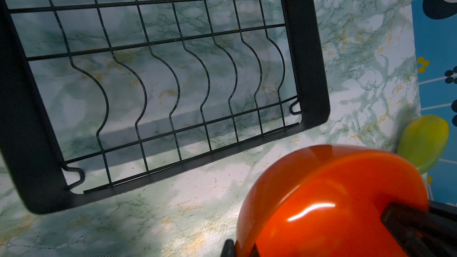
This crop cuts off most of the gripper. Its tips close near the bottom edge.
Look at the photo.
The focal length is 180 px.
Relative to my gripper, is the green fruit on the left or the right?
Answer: Right!
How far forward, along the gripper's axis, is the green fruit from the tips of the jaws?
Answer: Still 23.4 cm.
